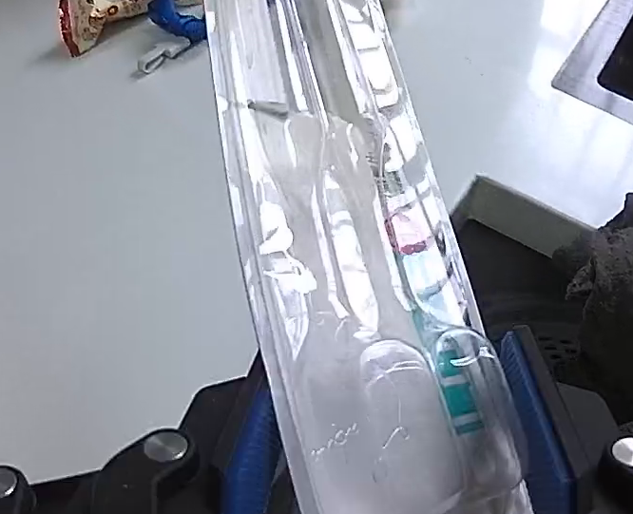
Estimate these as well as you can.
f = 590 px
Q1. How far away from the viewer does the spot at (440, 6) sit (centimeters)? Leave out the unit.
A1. 38.9

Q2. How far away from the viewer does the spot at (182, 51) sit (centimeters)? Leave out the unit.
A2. 37.5

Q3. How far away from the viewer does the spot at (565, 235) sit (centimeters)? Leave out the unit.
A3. 28.6

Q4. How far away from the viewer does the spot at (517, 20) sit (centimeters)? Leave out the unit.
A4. 37.5

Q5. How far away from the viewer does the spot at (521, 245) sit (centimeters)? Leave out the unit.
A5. 31.5

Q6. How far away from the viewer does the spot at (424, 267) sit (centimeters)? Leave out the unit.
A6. 12.6

